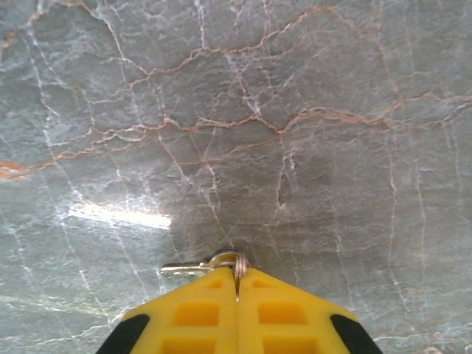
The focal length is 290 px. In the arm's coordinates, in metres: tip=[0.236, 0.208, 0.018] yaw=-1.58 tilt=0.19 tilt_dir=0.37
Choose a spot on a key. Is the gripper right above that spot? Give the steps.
Key: at (184, 268)
Spot straight below the gripper: (241, 274)
Error right in the picture ≈ -0.019 m
Error up in the picture ≈ 0.002 m
Picture right, in the arm's axes = (cos(yaw), sin(yaw)) = (cos(-1.58), sin(-1.58)) = (-0.009, -1.000)
Picture up, in the arm's axes = (-sin(yaw), cos(yaw)) = (1.000, -0.009)
Move = error right × picture right + error up × picture up = -0.019 × (-0.009, -1.000) + 0.002 × (1.000, -0.009) = (0.002, 0.019) m
Target = tip + move = (0.236, 0.208) + (0.002, 0.019) = (0.238, 0.227) m
Length of the move = √(0.002² + 0.019²) = 0.019 m
Lined up (within 0.02 m)? 0.019 < 0.02, so yes
